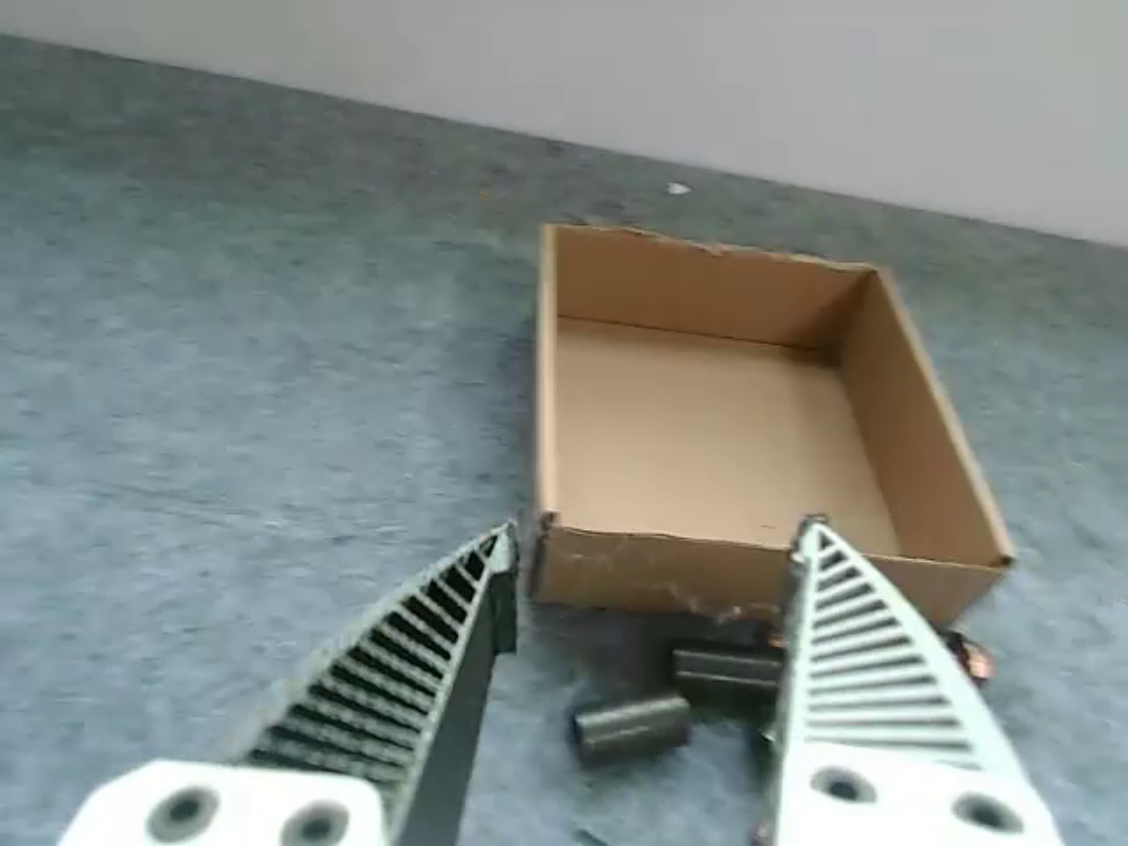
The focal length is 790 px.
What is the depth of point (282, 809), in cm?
7.1
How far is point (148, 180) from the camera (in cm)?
39.3
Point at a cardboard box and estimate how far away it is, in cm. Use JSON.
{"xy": [730, 392], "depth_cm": 35.4}
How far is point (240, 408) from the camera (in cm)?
31.0
